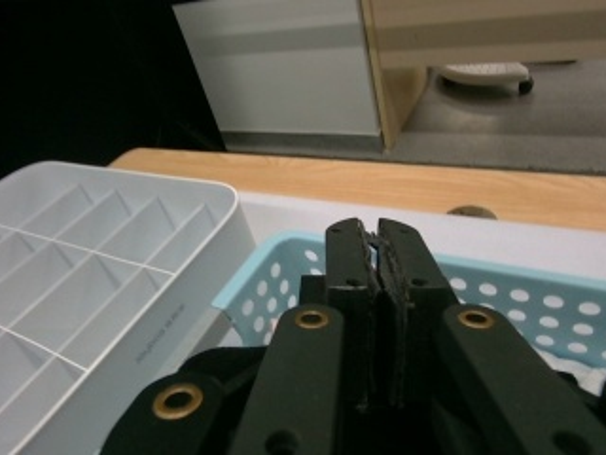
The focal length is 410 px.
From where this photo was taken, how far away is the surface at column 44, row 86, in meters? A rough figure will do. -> 1.27 meters, roughly.
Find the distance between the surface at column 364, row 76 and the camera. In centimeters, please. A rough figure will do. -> About 140 centimeters from the camera.
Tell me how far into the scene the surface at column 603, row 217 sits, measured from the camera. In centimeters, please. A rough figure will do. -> The surface at column 603, row 217 sits about 33 centimeters away.
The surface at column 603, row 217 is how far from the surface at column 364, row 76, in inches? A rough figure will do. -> It comes to 47 inches.
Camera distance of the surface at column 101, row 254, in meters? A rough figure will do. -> I'd say 0.34 meters.
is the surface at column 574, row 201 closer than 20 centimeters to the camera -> No
